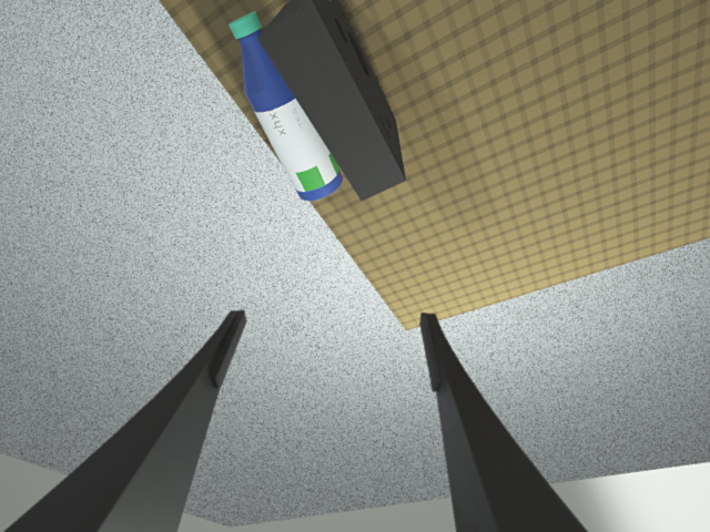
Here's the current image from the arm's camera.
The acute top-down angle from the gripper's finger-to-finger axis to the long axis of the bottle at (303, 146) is 71 deg.
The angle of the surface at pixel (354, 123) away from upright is 90 deg.
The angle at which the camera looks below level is 47 deg.
